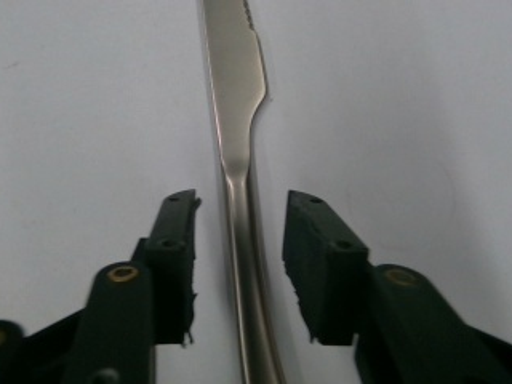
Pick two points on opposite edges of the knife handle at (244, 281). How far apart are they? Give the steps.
Real span: about 1.2 cm
Edge pixels: (233, 283), (265, 278)
Span in pixels = sqrt((265 - 233)^2 + (283 - 278)^2) = 32 px
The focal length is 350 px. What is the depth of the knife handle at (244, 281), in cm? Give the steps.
Depth = focal length * real span / span in pixels = 350 * 1.2 / 32 = 13.1 cm
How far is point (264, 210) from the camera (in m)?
0.132
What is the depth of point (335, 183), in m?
0.132
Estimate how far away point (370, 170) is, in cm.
13.2
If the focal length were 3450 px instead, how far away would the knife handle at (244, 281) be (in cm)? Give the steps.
Depth = focal length * real span / span in pixels = 3450 * 1.2 / 32 = 129.4 cm
